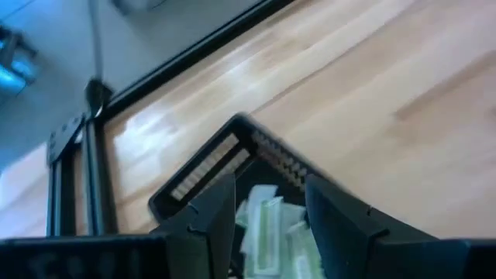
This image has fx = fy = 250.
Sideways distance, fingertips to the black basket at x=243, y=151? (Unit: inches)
left: 0.7in
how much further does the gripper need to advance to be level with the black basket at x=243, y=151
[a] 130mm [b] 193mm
a
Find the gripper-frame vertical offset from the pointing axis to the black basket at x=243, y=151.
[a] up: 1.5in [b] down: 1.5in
b
